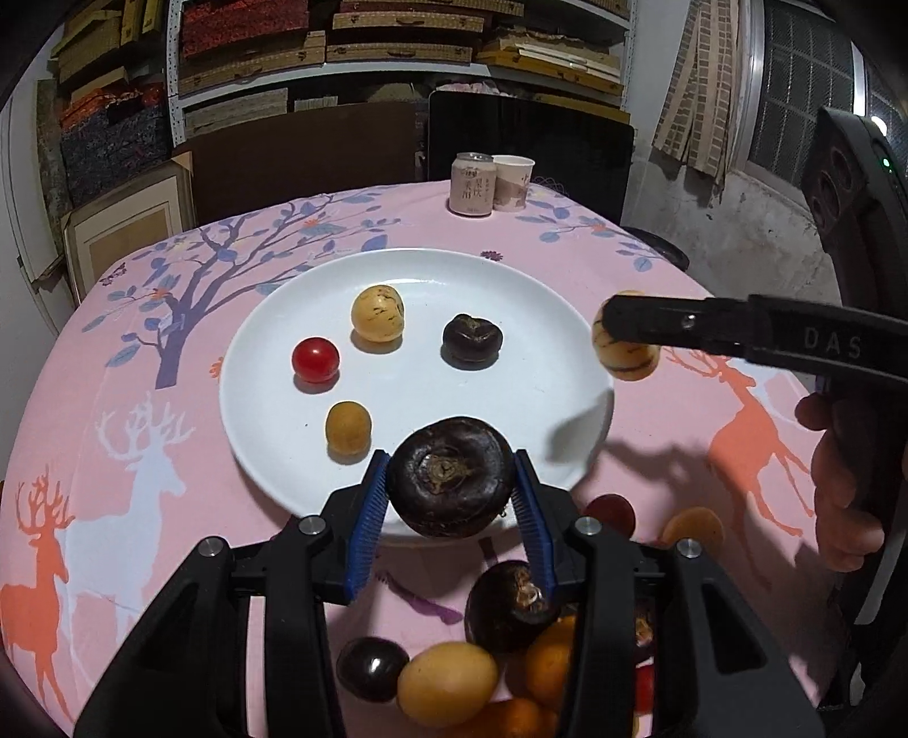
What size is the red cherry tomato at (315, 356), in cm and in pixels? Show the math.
True size ~ 2.9 cm
Edge pixels: (315, 337), (315, 383)
Size in the image = 383 - 337 = 46 px
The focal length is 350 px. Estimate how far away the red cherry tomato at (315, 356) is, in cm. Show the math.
Distance from the camera = focal length * true size / size in the image = 350 * 2.9 / 46 = 22.1 cm
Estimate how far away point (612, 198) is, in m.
1.417
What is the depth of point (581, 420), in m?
0.199
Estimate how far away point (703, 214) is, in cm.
109.4
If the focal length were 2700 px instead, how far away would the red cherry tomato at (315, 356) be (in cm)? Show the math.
Distance from the camera = focal length * true size / size in the image = 2700 * 2.9 / 46 = 170.2 cm
